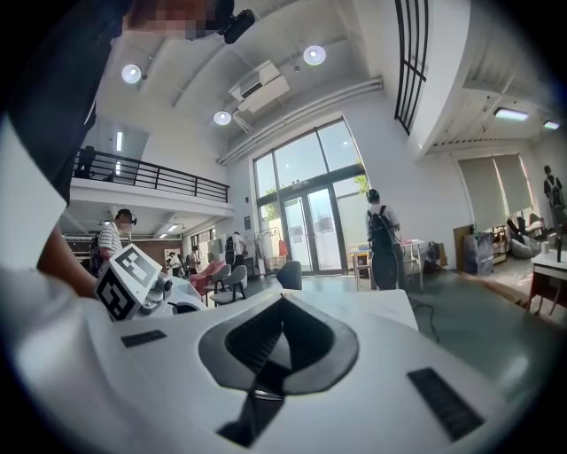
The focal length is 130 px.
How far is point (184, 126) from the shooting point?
138.52 inches

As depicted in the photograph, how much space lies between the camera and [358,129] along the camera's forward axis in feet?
9.103

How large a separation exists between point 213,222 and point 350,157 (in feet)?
18.371

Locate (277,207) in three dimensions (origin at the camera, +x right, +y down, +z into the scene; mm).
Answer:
(-260, -681, 4267)

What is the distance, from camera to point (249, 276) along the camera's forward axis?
4344 mm

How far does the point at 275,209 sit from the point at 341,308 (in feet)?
13.125

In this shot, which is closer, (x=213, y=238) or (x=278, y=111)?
(x=278, y=111)

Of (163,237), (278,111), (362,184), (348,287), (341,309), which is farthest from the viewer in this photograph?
(163,237)

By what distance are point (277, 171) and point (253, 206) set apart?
144.5cm

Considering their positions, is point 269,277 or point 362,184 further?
point 269,277

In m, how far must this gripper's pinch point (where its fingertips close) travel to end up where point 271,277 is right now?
4.169

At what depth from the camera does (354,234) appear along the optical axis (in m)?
3.120

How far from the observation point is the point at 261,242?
435.0cm

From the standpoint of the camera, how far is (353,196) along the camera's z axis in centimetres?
314.2

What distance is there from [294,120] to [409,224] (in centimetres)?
428.3

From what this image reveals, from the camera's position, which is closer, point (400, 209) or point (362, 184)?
point (400, 209)

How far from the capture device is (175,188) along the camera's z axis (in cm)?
344.8

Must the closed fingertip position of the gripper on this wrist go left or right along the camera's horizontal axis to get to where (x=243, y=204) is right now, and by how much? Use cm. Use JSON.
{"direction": "left", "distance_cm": 152.1}

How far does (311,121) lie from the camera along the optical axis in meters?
3.421

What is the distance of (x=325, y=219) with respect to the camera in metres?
3.522

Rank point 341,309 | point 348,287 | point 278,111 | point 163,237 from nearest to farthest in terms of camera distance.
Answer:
point 341,309
point 348,287
point 278,111
point 163,237

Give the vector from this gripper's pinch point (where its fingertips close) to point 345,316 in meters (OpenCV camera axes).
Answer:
(0.209, 0.243, 0.274)

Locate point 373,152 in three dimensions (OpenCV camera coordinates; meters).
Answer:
(2.100, -1.805, 2.623)

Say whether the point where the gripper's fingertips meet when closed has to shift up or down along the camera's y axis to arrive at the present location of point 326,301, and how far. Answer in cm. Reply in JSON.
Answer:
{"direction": "down", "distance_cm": 26.1}

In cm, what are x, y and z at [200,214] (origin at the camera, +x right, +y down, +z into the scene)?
(-284.7, -46.9, 402.2)

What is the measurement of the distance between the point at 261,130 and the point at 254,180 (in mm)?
1746

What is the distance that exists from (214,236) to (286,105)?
592.6 centimetres
